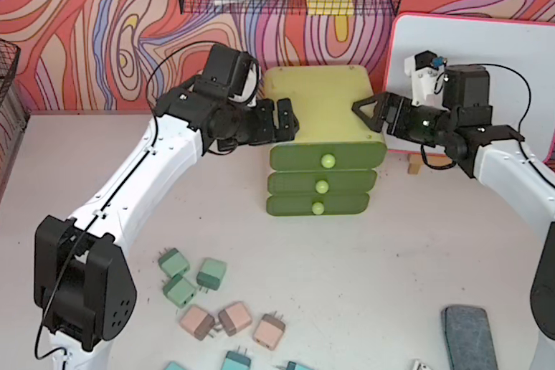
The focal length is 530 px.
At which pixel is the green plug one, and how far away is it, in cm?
(173, 262), 96.1 cm
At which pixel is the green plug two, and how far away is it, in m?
(211, 270), 0.955 m
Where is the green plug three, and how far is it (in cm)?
(178, 289), 92.3 cm
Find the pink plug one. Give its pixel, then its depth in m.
(195, 319), 0.901 m
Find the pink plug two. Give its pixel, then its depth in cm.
(237, 315), 89.7 cm
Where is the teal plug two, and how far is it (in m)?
(234, 368), 0.840 m
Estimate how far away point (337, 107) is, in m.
0.905
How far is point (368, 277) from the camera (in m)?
0.966
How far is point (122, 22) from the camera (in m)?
1.085
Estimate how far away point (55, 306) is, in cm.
54.9
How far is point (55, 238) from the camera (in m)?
0.522
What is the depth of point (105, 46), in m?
1.130
